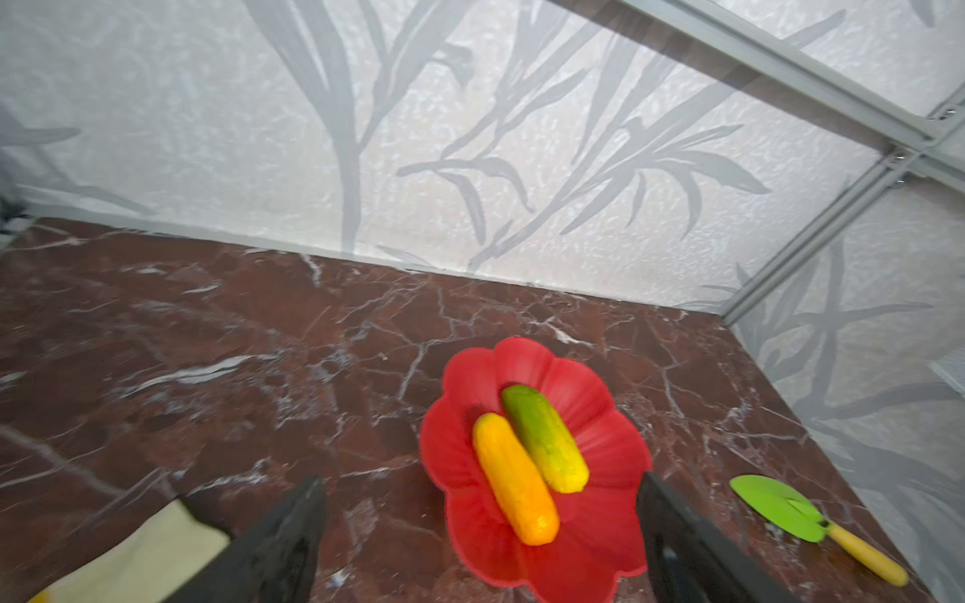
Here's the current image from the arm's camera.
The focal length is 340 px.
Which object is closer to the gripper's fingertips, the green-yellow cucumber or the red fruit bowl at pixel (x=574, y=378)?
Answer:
green-yellow cucumber
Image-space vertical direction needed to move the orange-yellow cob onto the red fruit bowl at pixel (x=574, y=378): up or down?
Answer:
up
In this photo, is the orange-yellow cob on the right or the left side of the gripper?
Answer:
right
